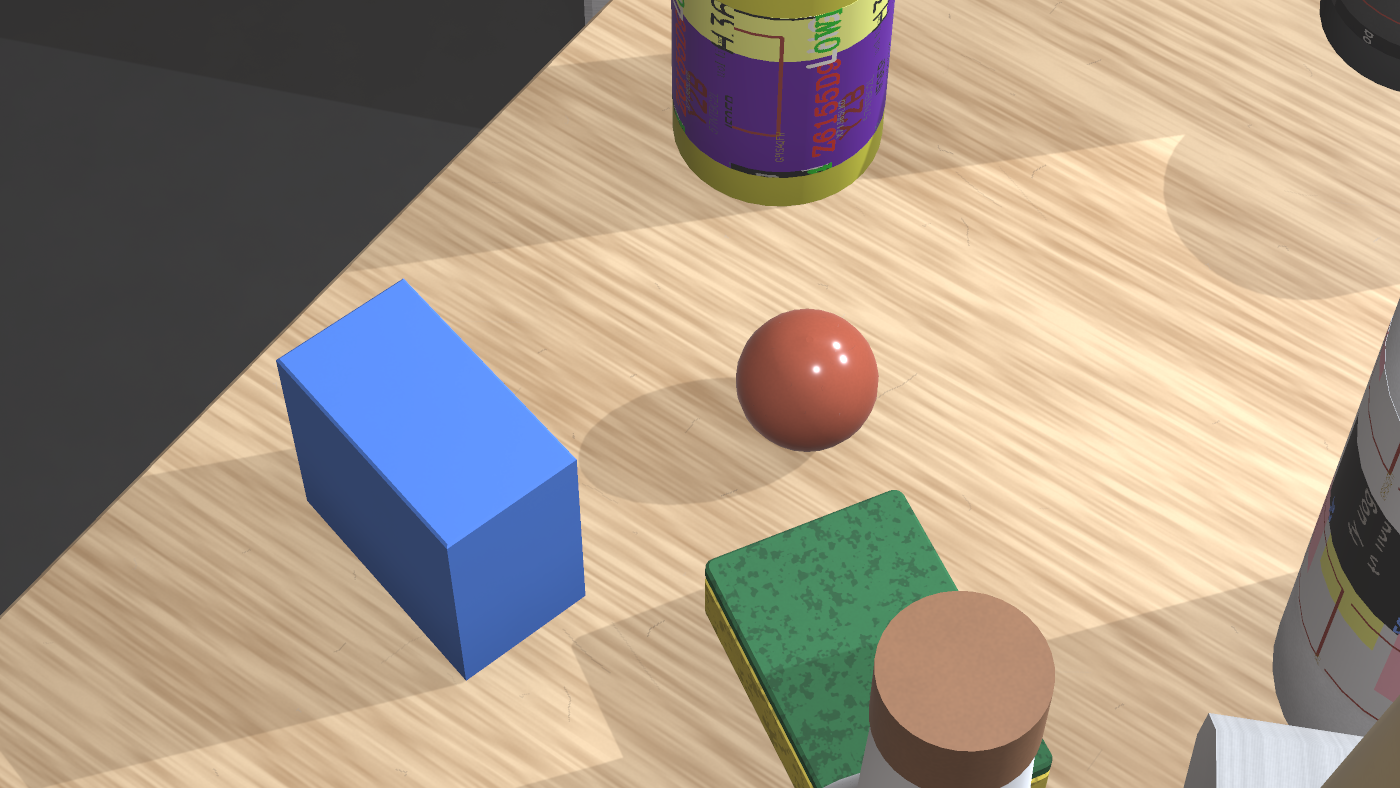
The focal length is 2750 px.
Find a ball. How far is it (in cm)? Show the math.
Pixel: (807, 380)
Edges: (807, 309), (807, 451)
Span in the image = 451 − 309 = 142 px
Real span ≈ 4.2 cm
Depth = focal length × real span / span in the image = 2750 × 4.2 / 142 = 81.3 cm
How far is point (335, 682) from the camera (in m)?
0.79
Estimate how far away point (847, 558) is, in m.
0.78
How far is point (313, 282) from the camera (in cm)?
186.2
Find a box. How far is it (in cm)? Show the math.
Pixel: (435, 477)
Edges: (314, 336), (559, 613)
Span in the image = √((559 − 314)² + (613 − 336)²) = 370 px
Real span ≈ 10.9 cm
Depth = focal length × real span / span in the image = 2750 × 10.9 / 370 = 81.0 cm
